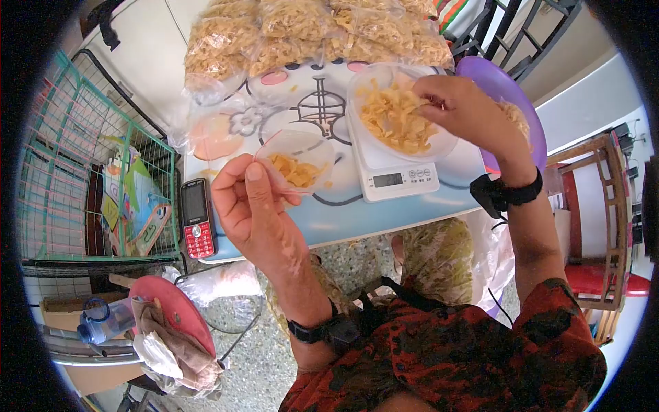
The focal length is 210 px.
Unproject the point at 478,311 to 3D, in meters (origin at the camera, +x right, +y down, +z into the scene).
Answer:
(0.212, 0.160, 0.239)

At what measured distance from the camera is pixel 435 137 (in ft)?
0.966

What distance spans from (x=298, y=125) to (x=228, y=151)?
0.125 m

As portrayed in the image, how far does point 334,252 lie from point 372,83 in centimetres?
65.8

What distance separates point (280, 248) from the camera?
17.9cm

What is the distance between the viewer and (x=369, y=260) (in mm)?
831

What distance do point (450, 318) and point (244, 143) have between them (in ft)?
1.393

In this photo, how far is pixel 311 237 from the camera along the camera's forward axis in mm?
314

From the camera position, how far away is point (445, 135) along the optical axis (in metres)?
0.297

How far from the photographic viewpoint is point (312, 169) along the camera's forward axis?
0.261 metres

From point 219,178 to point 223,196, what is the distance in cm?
1.8

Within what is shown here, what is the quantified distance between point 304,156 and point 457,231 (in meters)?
0.302

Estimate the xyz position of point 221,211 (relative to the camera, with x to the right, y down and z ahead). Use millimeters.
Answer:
(-108, 5, 176)

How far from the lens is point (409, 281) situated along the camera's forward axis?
419mm

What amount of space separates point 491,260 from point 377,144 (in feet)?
1.155

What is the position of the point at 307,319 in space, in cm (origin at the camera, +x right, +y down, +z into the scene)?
(-3.7, 13.8, 23.1)

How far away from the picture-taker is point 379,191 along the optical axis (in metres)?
0.314

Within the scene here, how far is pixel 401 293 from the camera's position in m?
0.433

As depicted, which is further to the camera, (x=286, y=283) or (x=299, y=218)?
(x=299, y=218)
